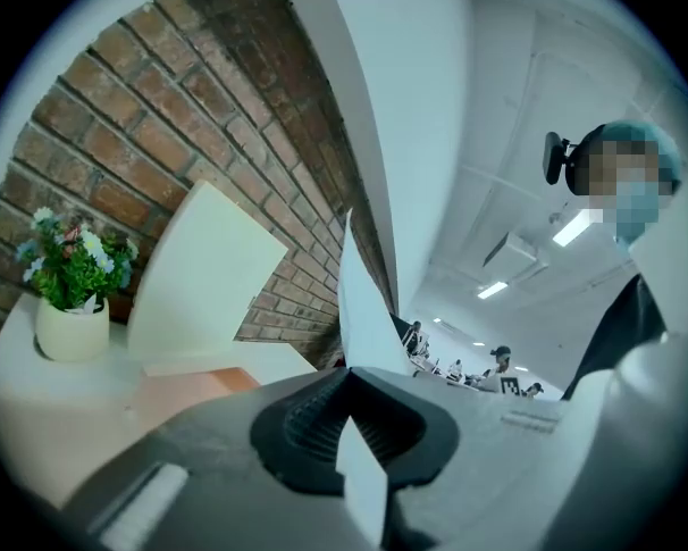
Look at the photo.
Question: I need to know: is pixel (318, 259) over 100 centimetres from the camera?
Answer: no

Question: What depth does the camera see the cream folder @ (204, 276) at? (Unit: cm)
Answer: 25.7 centimetres

Question: What margin of depth does pixel (320, 139) have over pixel (274, 144)? (Unit: cm)
Answer: 8.1 centimetres

Question: Figure out the depth difference between pixel (350, 159) and the closer pixel (237, 273)
(Unit: cm)
Answer: 20.4 centimetres

Question: pixel (453, 133) or pixel (244, 159) nearer to camera
Answer: pixel (244, 159)

